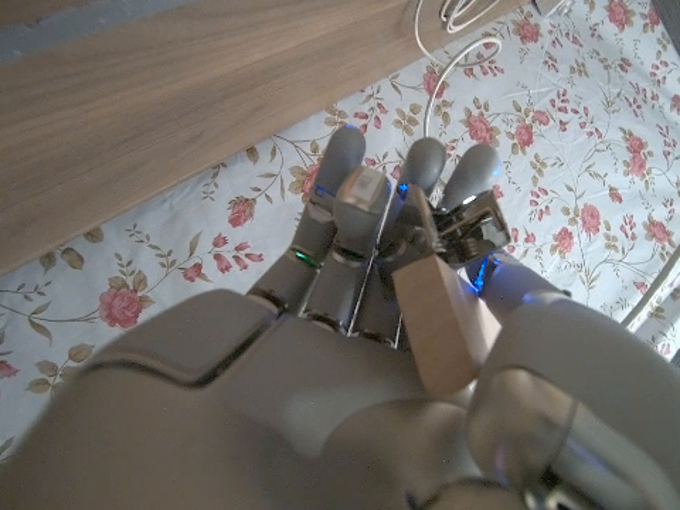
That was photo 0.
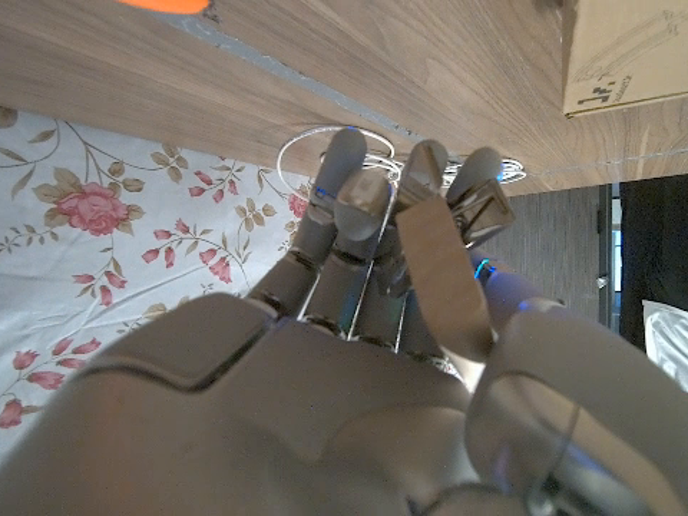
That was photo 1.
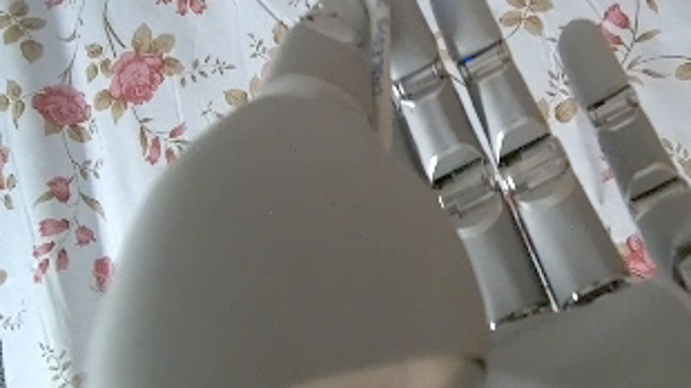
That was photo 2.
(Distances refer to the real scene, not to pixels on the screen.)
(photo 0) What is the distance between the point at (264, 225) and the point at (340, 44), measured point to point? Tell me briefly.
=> Around 24.7 cm.
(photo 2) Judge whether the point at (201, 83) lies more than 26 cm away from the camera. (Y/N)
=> Y
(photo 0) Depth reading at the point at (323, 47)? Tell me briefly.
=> Maybe 37.2 cm.
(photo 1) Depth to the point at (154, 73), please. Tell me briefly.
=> Somewhere near 30.0 cm.
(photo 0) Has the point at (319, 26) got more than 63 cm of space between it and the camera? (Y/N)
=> N
